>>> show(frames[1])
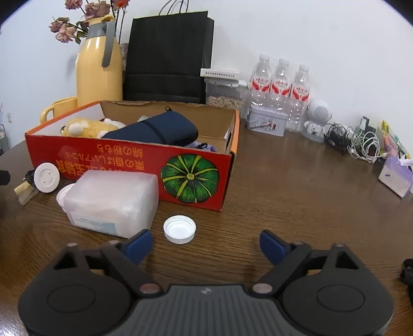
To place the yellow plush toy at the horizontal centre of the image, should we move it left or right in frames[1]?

right

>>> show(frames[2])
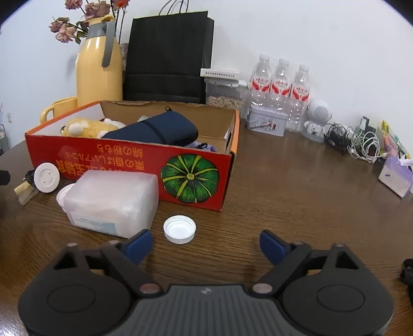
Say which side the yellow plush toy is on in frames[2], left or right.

left

